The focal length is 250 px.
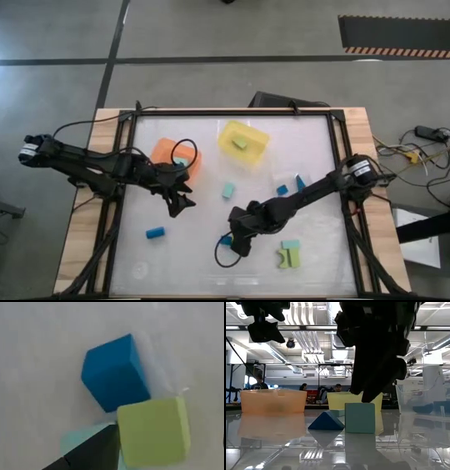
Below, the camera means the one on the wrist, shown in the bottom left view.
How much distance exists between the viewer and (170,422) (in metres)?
0.110

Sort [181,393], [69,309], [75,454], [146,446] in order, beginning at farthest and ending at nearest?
[69,309], [181,393], [146,446], [75,454]

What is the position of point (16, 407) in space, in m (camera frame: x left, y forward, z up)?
(0.063, 0.183, -0.014)

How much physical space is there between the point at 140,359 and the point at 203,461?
0.224 ft

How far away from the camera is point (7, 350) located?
0.187m

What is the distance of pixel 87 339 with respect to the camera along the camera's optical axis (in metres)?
0.164

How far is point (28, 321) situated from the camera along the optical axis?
181 millimetres

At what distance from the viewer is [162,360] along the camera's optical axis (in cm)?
14.5

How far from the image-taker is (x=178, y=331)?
0.142 m

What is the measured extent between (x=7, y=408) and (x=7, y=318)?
0.061 metres

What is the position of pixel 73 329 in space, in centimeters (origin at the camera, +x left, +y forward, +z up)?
(2.3, 16.8, 3.5)

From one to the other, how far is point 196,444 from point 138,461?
0.135 ft

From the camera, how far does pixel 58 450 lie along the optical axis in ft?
0.556

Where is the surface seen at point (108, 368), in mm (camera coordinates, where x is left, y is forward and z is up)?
(1, 138, 9)

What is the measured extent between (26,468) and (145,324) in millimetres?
122

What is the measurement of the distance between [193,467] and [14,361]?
135mm

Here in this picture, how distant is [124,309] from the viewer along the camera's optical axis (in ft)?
0.509

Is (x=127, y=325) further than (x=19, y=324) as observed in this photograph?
No

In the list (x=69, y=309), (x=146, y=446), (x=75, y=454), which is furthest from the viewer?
(x=69, y=309)

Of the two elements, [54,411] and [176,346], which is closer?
[176,346]

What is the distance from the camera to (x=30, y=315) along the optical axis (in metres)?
0.181

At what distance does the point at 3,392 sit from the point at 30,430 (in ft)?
0.110

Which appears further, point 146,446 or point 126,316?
point 126,316
